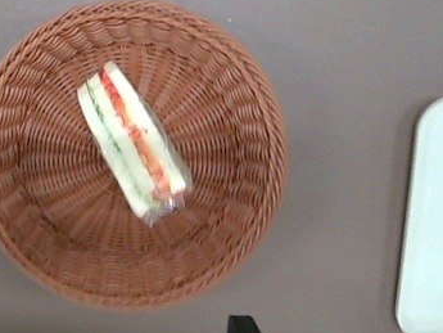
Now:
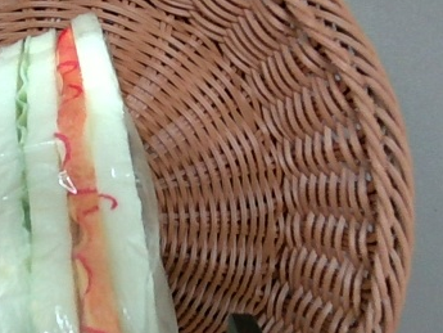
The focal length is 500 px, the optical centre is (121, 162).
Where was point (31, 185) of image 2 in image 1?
[114, 136]
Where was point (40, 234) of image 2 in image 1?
[124, 150]
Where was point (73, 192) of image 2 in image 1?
[130, 132]
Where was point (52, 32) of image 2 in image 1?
[96, 74]
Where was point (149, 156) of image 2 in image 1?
[157, 110]
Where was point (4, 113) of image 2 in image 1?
[92, 114]
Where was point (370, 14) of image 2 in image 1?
[236, 5]
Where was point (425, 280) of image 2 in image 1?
[316, 119]
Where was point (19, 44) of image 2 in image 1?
[85, 84]
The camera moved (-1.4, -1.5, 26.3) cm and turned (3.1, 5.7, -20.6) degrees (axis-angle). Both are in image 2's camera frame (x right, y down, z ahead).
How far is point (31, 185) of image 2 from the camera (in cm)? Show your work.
Same point in image 1: (114, 136)
Lens distortion: small
Without the rotation = (114, 136) rotated by (-3.1, -5.7, 20.6) degrees = (70, 153)
Disparity in x = 70 − 31 = 39 px
Pixels from centre = 70 − 121 = -51 px
Depth = (focal length × move right − pixels from centre × move ahead) ÷ disparity = (500 × (-1.4) − (-51) × 26.3) ÷ 39 = (-700 − (-1341.3)) ÷ 39 = 641.3 ÷ 39 = 16.4 cm
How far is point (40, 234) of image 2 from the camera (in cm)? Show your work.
Same point in image 1: (124, 150)
Lens distortion: small
Without the rotation = (124, 150) rotated by (-3.1, -5.7, 20.6) degrees = (74, 169)
Disparity in y = 169 − 234 = -65 px
Pixels from centre = 169 − 162 = 7 px
Depth = (focal length × move down − pixels from centre × move ahead) ÷ disparity = (500 × (-1.5) − 7 × 26.3) ÷ (-65) = (-750 − 184.1) ÷ (-65) = -934.1 ÷ (-65) = 14.4 cm
